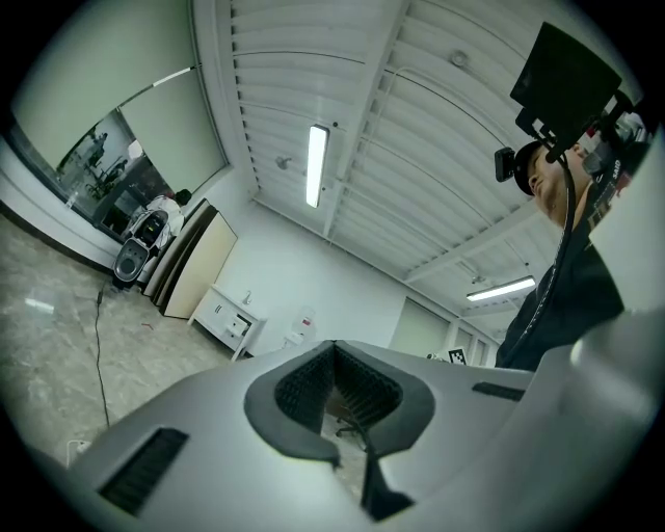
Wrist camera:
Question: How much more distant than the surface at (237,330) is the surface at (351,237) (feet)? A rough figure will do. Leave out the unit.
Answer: 4

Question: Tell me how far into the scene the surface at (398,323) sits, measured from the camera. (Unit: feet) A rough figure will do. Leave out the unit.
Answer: 10

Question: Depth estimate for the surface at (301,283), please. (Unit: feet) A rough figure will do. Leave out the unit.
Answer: 10

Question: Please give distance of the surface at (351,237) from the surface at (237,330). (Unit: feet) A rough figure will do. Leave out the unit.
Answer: 9

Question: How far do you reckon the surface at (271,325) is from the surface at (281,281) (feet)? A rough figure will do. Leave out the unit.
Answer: 3

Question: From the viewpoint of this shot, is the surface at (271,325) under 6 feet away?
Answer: no

